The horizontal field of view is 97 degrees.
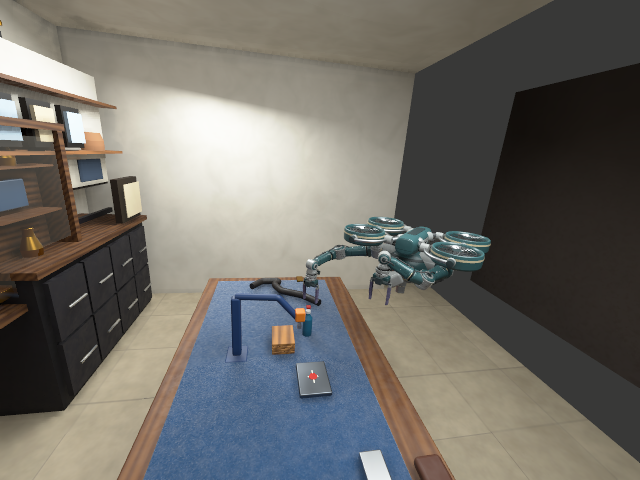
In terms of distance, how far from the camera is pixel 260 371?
1.484m

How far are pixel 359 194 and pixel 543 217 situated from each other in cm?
236.2

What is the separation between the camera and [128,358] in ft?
8.500

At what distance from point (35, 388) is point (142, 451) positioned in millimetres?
1599

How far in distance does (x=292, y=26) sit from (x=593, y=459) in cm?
403.2

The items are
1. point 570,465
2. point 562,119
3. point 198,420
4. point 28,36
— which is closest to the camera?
point 198,420

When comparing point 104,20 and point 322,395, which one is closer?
point 322,395

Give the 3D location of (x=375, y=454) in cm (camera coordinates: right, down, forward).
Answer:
(21.2, 81.9, 107.3)

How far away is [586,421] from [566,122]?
315.3 cm

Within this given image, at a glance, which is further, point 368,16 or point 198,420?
point 368,16

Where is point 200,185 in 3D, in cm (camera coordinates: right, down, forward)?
(-146.2, -66.7, 344.1)

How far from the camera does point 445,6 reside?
1952 mm

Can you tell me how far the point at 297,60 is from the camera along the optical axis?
3223 mm

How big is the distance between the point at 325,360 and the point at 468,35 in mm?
2802

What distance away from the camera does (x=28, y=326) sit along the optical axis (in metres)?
1.833

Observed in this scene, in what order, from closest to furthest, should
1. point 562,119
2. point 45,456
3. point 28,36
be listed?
point 45,456
point 28,36
point 562,119

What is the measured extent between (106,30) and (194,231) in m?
2.194

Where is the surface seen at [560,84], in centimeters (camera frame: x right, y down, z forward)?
(292.2, -188.9, 341.6)

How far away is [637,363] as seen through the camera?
8.784 ft

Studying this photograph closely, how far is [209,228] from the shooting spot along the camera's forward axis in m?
3.613

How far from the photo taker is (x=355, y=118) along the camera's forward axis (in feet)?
11.555

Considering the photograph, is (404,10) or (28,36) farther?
(28,36)

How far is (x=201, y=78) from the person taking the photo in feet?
10.215
